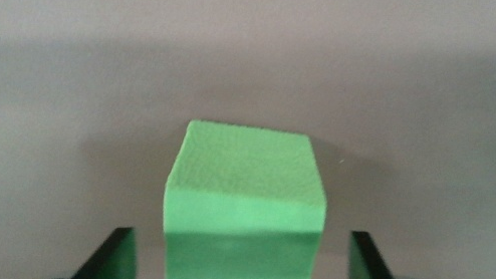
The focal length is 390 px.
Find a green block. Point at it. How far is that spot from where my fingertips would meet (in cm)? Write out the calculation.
Where the fingertips would meet: at (242, 252), depth ~ 16.4 cm
Green block: at (245, 201), depth ~ 13.7 cm
Ahead = object depth - fingertip depth = 13.7 - 16.4 = -2.7 cm
Right of the fingertips ~ 0.3 cm
Down from the fingertips ~ -2.9 cm
Straight-line distance = sqrt(ahead**2 + right**2 + down**2) = sqrt((-2.7)**2 + 0.3**2 + (-2.9)**2) = 4.0 cm
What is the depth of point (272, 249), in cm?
14.4
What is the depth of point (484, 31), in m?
0.183
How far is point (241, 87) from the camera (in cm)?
19.0
